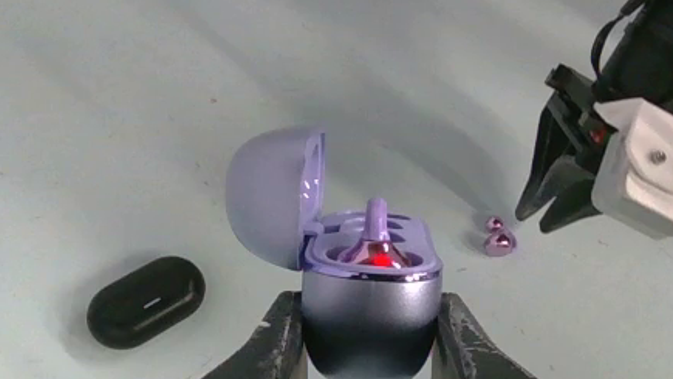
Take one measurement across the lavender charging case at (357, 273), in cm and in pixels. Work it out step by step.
Actual span: about 5.3 cm
Endpoints: (271, 132), (416, 371)
Span in pixels = sqrt((416 - 271)^2 + (371 - 132)^2) = 280 px
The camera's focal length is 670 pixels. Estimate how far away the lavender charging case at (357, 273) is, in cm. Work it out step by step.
Distance = focal length * actual span / span in pixels = 670 * 5.3 / 280 = 12.7 cm
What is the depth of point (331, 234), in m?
0.128
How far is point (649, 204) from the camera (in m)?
0.280
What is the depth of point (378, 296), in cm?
12.0
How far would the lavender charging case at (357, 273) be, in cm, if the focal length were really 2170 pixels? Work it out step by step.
Distance = focal length * actual span / span in pixels = 2170 * 5.3 / 280 = 41.1 cm
